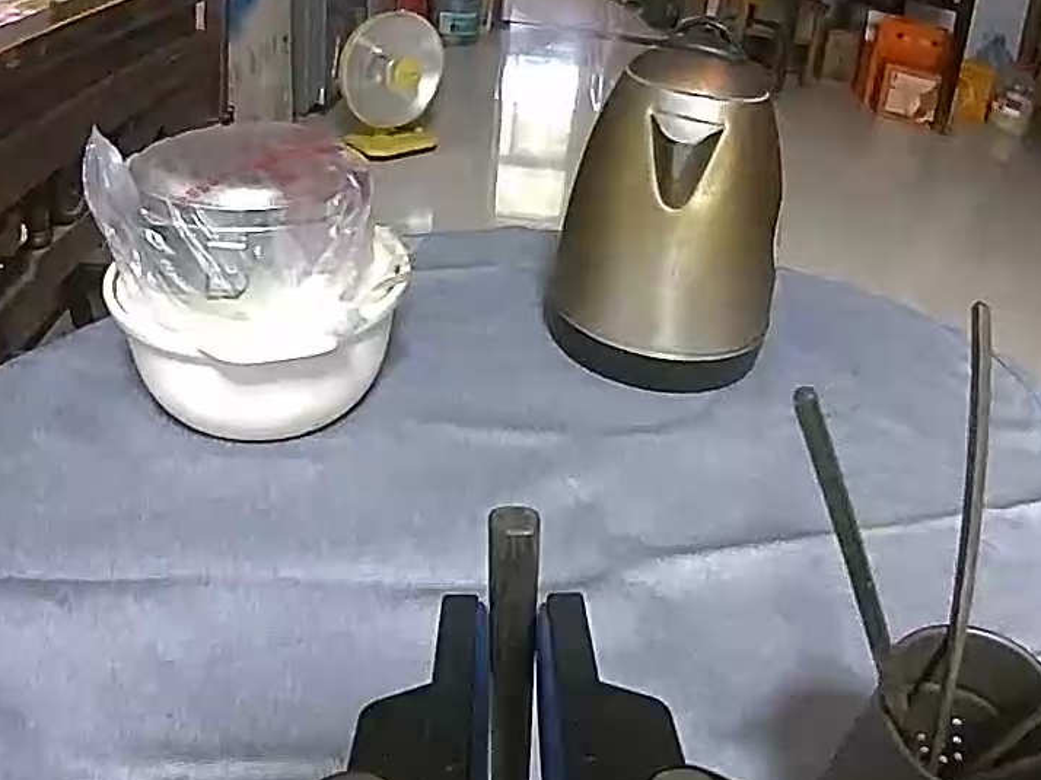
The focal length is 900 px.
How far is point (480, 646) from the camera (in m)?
0.11
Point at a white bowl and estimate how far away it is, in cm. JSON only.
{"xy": [283, 398], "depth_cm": 48.7}
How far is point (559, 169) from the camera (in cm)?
263.5
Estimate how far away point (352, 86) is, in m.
2.49
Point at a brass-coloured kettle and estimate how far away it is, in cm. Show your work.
Position in the image: (664, 254)
Endpoints: (636, 386), (719, 53)
Apparent size = √((719 - 636)² + (386 - 53)²) = 343 px
Actual size ≈ 22.3 cm
Depth = focal length × actual size / apparent size = 900 × 22.3 / 343 = 58.5 cm
